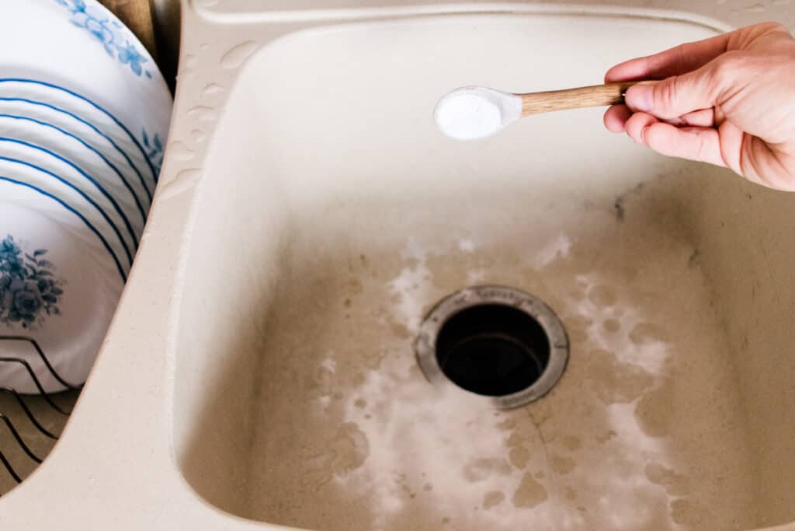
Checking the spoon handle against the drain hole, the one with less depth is the spoon handle.
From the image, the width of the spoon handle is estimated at 12 millimetres.
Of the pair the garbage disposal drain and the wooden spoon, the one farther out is the garbage disposal drain.
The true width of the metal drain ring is 110 millimetres.
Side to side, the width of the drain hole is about 87 millimetres.
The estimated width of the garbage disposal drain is 114 millimetres.
